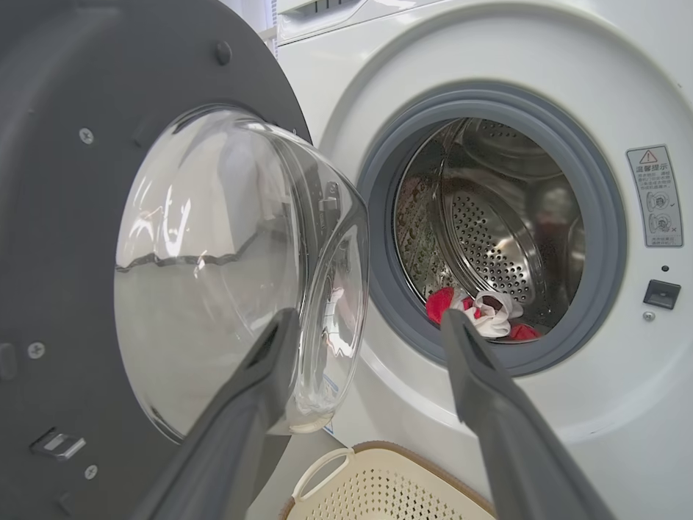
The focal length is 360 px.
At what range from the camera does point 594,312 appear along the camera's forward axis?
31.9 centimetres

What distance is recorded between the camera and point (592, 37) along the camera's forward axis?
0.901 feet

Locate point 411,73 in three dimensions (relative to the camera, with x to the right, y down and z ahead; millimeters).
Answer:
(70, -201, 402)

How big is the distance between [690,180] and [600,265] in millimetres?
88

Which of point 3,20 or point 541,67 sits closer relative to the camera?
point 3,20

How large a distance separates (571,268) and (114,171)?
687 millimetres

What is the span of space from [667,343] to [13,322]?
436mm

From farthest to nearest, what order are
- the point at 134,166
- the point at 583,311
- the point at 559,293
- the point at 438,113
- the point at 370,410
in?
the point at 559,293
the point at 370,410
the point at 438,113
the point at 583,311
the point at 134,166

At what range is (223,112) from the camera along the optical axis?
0.284 m

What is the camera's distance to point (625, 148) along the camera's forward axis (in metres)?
0.280

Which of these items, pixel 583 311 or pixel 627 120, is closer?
pixel 627 120

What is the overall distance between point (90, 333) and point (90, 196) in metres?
0.071

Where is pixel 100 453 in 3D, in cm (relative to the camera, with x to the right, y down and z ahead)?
(-13.6, 10.6, 19.1)

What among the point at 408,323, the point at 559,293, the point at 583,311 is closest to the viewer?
the point at 583,311

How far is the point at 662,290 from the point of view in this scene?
0.280m

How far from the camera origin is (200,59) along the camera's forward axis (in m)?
0.266

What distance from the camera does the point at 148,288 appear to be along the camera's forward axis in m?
0.219

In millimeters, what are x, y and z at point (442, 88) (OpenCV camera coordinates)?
(99, -177, 383)

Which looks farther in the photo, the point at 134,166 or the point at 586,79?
the point at 586,79

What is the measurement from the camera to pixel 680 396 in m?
0.271

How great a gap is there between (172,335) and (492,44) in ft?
1.178

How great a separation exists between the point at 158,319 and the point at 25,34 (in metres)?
0.153

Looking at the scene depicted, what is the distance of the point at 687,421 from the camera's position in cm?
27.0
